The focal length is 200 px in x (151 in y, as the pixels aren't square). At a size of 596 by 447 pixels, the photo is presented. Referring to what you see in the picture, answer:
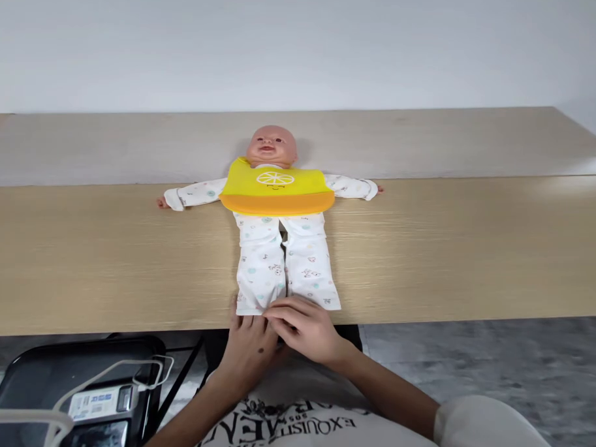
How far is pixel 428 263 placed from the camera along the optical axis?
41.5 cm

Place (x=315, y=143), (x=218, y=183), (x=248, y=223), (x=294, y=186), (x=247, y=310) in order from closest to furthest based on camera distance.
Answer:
1. (x=247, y=310)
2. (x=248, y=223)
3. (x=294, y=186)
4. (x=218, y=183)
5. (x=315, y=143)

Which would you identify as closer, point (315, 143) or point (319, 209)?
point (319, 209)

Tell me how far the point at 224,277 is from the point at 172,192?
10.25 inches

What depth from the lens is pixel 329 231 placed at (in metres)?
0.435

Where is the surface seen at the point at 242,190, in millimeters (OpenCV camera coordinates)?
(-104, -80, 373)

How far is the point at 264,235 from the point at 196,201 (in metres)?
0.200

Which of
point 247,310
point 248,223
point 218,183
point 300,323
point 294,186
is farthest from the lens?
point 218,183

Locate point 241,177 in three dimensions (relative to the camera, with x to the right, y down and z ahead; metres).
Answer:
(-0.118, -0.126, 0.415)

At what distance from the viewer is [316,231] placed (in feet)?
1.183

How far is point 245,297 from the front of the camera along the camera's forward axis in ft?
1.033

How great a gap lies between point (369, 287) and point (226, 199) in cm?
33.0

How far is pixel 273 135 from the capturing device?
1.396 feet

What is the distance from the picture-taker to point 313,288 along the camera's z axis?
323mm

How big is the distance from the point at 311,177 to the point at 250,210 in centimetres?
15.9

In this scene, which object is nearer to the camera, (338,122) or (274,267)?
(274,267)

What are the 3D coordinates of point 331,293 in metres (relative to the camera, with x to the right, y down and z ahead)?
(0.056, 0.155, 0.344)

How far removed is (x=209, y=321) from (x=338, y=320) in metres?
0.216

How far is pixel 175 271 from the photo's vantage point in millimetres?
365

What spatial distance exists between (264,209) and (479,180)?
1.865 feet

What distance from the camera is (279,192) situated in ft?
1.234

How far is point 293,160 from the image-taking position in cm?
45.6

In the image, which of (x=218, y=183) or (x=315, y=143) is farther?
(x=315, y=143)
